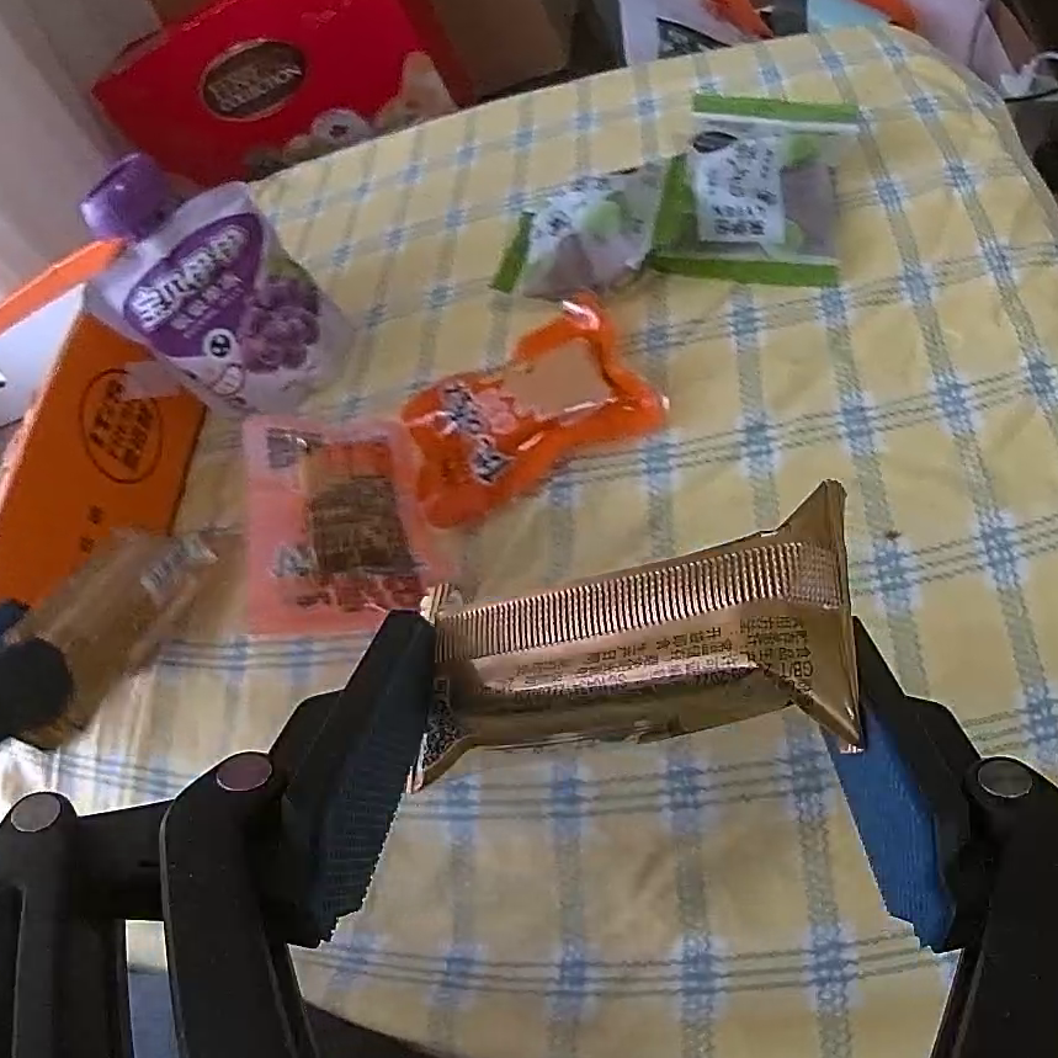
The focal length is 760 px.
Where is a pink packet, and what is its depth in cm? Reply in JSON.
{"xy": [335, 536], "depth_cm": 21.4}
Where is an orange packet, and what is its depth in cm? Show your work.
Pixel: (526, 413)
Endpoints: (410, 469), (621, 360)
Span in the image = √((621 - 410)² + (469 - 360)²) = 237 px
Physical span ≈ 7.6 cm
Depth = focal length · physical span / span in the image = 760 · 7.6 / 237 = 24.4 cm
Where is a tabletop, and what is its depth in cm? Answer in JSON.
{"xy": [951, 400], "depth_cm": 20.5}
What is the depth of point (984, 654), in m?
0.17
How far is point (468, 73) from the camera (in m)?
0.70
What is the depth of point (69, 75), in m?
0.51
